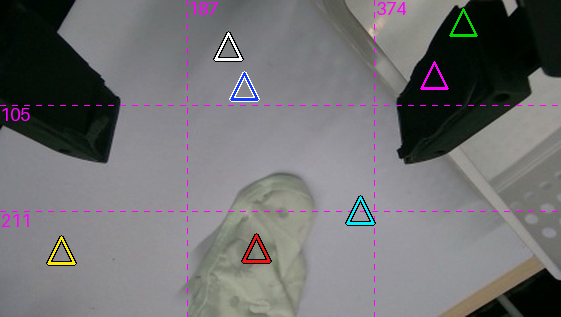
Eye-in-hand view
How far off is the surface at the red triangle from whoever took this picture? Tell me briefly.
The camera is 230 mm from the surface at the red triangle.
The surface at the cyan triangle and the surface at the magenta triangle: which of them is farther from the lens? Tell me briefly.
The surface at the cyan triangle is further away.
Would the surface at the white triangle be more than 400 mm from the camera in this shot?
no
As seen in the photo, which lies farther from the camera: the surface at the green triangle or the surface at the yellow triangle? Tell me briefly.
The surface at the yellow triangle.
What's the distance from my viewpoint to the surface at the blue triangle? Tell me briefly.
The camera is 185 mm from the surface at the blue triangle.
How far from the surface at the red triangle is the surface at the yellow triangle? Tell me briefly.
Straight line: 154 mm.
